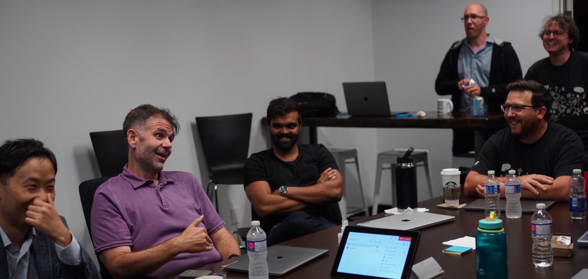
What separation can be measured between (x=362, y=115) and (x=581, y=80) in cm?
157

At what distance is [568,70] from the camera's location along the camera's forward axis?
3650 millimetres

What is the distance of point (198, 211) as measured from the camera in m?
2.53

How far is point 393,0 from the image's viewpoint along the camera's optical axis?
19.3ft

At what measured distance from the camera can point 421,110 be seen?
5.81 m

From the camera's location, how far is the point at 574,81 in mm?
3613

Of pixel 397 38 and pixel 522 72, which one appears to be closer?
pixel 522 72

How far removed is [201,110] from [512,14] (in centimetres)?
287

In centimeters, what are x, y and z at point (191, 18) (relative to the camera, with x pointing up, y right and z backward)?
(92, -78, -440)

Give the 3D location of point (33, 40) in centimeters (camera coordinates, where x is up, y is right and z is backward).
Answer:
(60, -158, -350)

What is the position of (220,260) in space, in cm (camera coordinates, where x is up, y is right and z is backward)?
(-51, -31, -242)

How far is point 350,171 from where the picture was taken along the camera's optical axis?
573 cm

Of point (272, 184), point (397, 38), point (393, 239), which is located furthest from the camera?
point (397, 38)

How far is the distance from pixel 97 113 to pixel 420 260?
2.69m

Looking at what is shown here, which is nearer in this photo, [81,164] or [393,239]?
[393,239]

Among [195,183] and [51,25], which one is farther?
[51,25]

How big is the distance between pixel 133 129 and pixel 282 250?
0.91m

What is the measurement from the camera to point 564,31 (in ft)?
11.9

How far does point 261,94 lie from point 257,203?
80.1 inches

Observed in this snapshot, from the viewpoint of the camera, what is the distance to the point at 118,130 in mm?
3695

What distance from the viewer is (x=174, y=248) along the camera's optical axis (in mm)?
2123

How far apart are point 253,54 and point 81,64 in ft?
5.08

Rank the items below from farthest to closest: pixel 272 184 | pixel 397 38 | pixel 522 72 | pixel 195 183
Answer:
pixel 397 38
pixel 522 72
pixel 272 184
pixel 195 183
